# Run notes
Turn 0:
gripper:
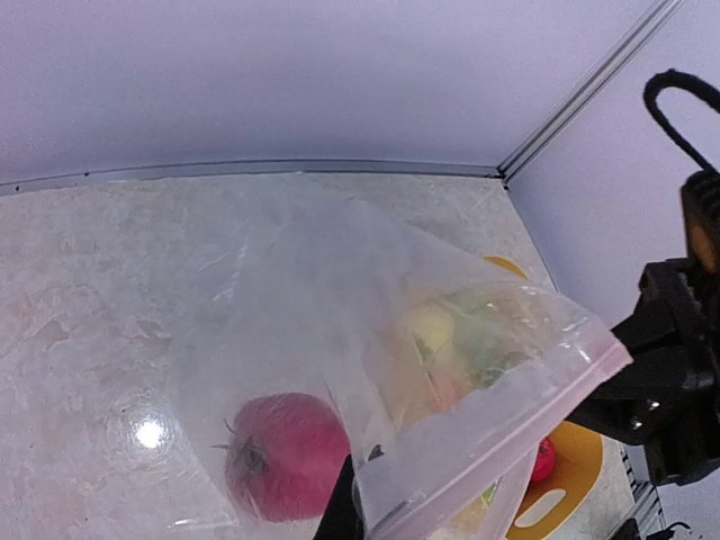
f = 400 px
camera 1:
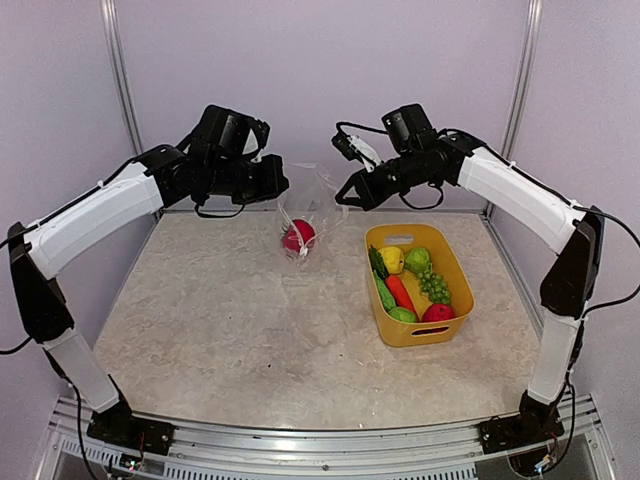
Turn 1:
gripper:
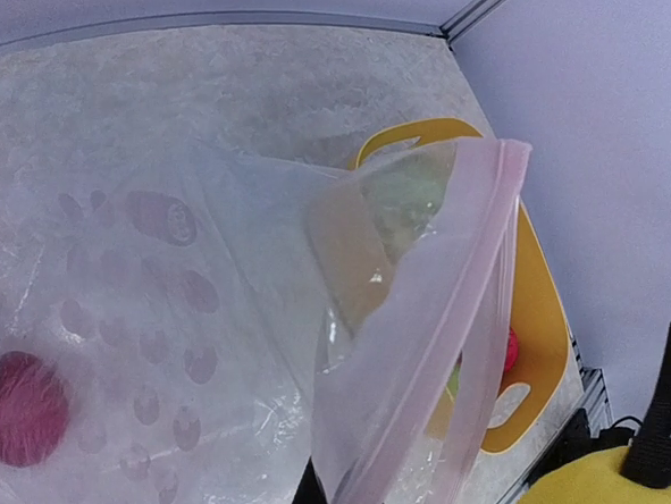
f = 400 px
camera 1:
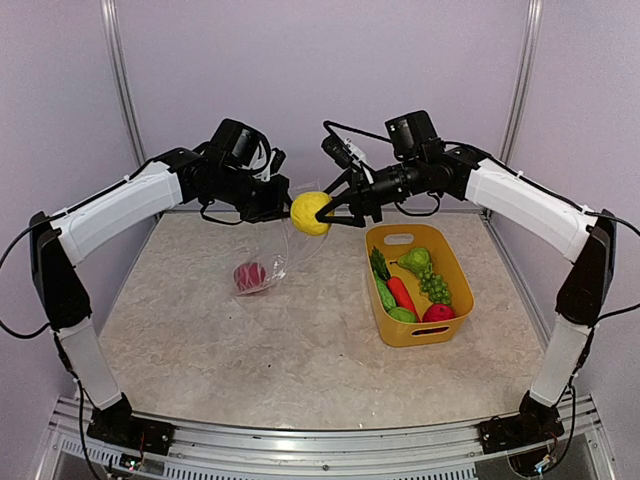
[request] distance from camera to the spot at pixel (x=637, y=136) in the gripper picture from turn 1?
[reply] 49.6 centimeters.
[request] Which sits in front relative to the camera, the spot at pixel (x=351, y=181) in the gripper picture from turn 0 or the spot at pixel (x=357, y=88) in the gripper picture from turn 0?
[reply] The spot at pixel (x=357, y=88) in the gripper picture from turn 0.
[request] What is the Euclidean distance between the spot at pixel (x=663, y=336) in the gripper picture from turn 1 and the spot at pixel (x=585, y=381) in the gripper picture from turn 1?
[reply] 17.8 centimeters.
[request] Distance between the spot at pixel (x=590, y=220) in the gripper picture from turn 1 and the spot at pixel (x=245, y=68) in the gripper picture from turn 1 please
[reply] 60.3 centimeters.
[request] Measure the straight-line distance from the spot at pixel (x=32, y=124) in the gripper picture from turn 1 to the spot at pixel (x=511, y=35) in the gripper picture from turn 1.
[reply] 73.8 centimeters.
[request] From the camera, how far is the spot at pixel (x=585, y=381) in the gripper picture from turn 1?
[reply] 64.1 centimeters.
